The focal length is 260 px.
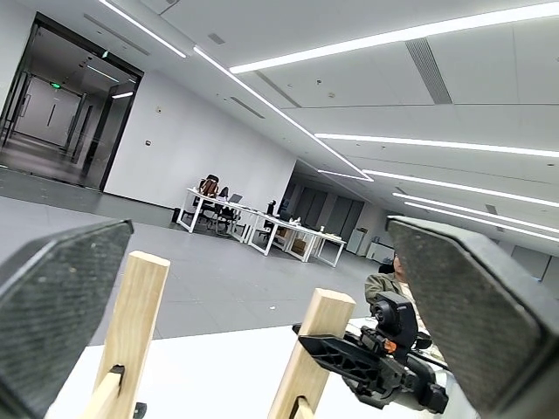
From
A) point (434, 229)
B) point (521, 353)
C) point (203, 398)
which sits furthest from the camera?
point (203, 398)

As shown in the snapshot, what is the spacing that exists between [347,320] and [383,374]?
0.057 meters

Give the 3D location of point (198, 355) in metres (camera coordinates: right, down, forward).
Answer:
(-0.150, 0.269, 0.515)

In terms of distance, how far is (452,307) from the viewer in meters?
0.067

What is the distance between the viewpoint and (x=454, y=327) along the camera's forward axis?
66 mm

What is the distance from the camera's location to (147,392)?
1.279 ft

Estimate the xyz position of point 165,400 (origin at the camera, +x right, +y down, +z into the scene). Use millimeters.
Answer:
(-162, 269, 390)

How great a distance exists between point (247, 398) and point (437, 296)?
489 mm

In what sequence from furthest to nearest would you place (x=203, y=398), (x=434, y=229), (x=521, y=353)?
(x=203, y=398) > (x=434, y=229) > (x=521, y=353)

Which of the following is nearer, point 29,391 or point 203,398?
point 29,391

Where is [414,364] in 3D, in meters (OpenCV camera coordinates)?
(0.142, 0.150, 0.271)

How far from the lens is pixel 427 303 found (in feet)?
0.249

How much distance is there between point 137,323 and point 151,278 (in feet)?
0.139

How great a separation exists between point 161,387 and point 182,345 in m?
0.119

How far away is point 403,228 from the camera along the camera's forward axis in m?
0.083

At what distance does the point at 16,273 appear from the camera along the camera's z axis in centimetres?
4.9

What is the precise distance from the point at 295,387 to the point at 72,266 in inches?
9.89

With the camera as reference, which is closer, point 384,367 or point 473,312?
point 473,312

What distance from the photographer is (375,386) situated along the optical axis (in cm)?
24.9

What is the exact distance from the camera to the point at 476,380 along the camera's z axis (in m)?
0.060

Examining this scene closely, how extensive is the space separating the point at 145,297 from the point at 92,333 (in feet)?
0.611

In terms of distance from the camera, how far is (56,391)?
0.202 feet

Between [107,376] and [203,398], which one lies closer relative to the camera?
[107,376]
